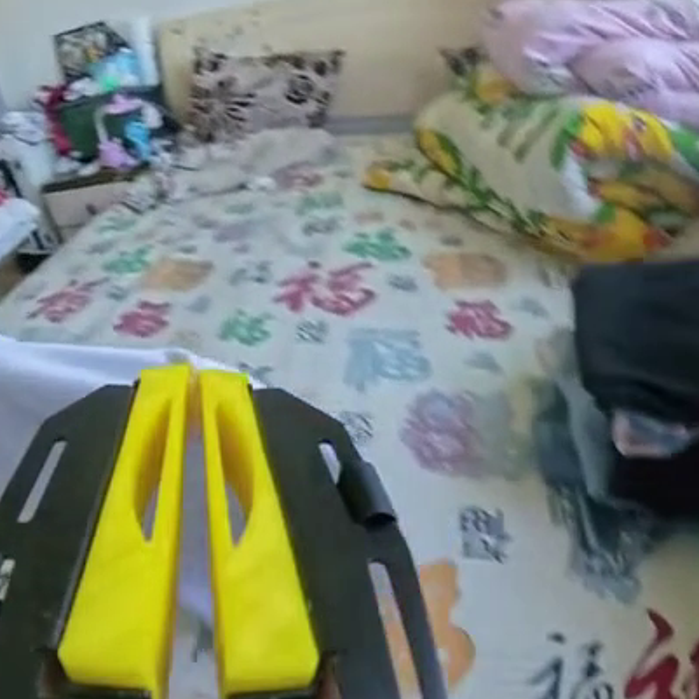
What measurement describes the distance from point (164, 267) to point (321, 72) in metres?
1.415

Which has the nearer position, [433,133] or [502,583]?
[502,583]

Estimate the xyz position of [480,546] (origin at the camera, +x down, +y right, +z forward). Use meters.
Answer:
(0.285, 0.209, 0.712)

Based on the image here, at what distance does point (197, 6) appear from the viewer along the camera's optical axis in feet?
7.218

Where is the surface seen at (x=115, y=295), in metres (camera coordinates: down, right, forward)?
(-0.166, -0.660, 1.298)

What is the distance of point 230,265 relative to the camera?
1.397 metres

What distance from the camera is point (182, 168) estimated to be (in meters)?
2.022

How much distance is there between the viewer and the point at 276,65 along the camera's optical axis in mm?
2177

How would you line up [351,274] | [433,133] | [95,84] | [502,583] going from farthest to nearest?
[95,84] > [433,133] > [351,274] > [502,583]

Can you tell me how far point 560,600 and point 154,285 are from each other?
1.233 meters

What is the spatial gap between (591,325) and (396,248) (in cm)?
76.3

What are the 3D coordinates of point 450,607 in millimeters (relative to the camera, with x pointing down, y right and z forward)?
(345, 158, 634)

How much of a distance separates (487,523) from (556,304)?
2.235ft

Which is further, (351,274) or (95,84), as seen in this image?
(95,84)

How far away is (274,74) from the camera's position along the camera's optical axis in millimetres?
2168

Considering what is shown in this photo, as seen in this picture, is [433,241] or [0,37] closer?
[433,241]

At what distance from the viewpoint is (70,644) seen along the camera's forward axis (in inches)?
1.98

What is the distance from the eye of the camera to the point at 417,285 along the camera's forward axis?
128.1 cm

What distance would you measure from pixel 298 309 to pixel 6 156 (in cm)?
213.3

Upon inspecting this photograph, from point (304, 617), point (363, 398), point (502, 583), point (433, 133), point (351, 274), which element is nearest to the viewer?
point (304, 617)

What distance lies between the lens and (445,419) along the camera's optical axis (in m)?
0.915

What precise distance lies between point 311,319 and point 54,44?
8.456 feet

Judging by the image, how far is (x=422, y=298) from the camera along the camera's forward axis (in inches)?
48.51
